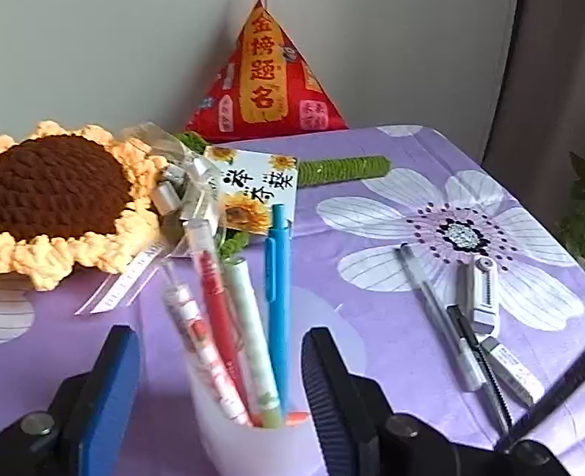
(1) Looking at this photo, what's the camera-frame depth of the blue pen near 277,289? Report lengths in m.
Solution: ~0.201 metres
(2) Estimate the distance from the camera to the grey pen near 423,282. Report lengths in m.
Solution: ~0.353 metres
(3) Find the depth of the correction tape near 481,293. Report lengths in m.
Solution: ~0.334 metres
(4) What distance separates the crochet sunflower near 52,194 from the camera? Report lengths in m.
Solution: ~0.301 metres
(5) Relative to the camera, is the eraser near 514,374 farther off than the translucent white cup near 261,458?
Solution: yes
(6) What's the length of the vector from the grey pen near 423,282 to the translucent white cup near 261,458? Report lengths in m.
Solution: ~0.219 metres
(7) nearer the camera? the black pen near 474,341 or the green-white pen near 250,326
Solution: the green-white pen
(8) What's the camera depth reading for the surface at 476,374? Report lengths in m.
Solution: ~0.280 metres
